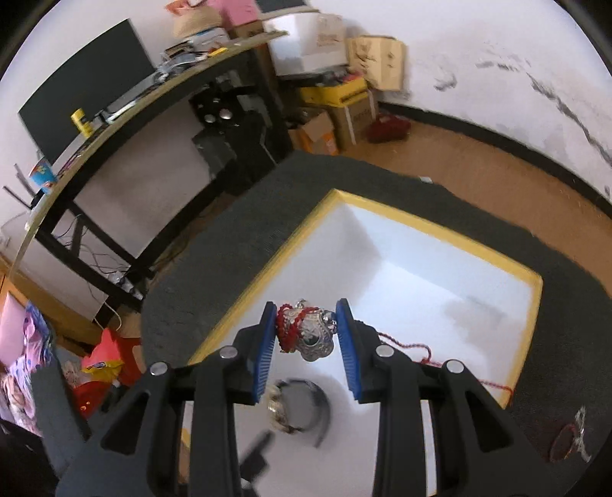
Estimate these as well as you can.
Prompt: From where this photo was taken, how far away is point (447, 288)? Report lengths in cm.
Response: 25.1

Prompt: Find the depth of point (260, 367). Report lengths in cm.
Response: 7.6

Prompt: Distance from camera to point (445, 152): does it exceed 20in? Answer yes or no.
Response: yes

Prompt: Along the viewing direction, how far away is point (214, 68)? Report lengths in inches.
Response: 19.9

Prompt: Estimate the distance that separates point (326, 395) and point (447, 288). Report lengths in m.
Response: 0.195

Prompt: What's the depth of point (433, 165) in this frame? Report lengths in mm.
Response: 1018

